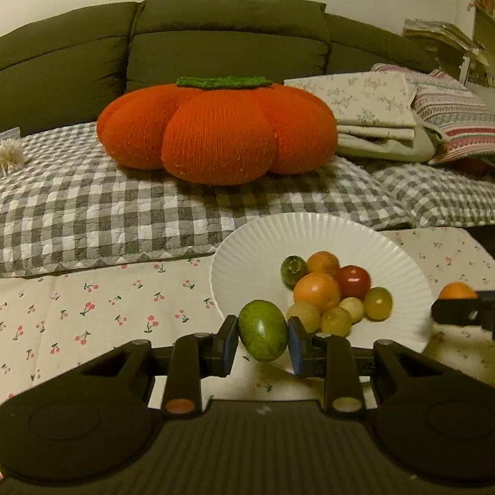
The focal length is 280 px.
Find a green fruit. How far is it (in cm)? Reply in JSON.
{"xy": [263, 332], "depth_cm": 14.0}
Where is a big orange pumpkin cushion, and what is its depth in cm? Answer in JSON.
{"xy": [221, 136], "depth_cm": 27.3}
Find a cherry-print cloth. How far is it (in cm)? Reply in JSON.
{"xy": [29, 330], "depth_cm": 20.4}
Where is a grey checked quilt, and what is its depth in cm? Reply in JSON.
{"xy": [71, 210], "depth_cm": 27.0}
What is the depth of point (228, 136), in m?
0.275
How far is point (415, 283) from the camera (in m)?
0.259
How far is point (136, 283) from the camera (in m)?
0.274
